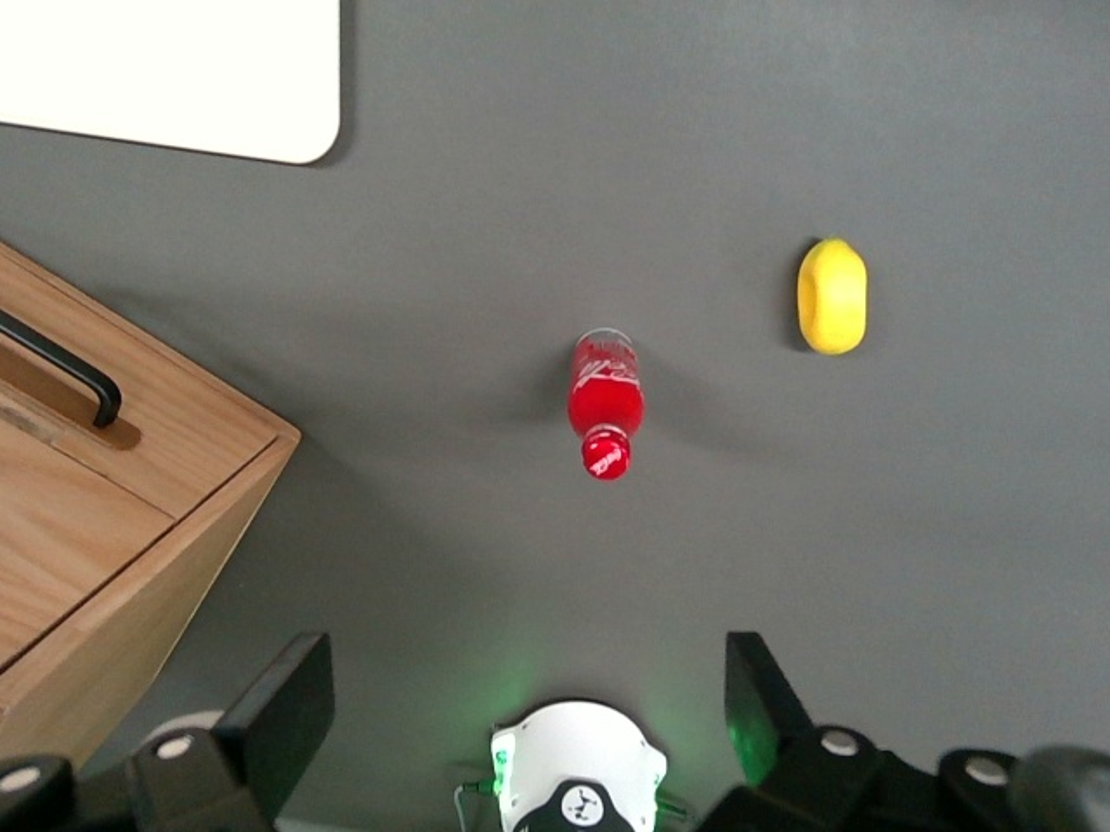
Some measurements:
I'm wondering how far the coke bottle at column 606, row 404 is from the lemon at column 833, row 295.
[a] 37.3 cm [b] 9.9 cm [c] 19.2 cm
c

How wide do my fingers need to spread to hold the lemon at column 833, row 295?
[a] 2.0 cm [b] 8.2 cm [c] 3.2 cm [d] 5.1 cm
d

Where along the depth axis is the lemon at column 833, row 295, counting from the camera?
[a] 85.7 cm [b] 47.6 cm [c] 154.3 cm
b

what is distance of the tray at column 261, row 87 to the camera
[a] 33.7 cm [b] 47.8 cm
b

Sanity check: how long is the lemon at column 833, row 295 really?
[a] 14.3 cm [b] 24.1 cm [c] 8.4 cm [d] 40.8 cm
c

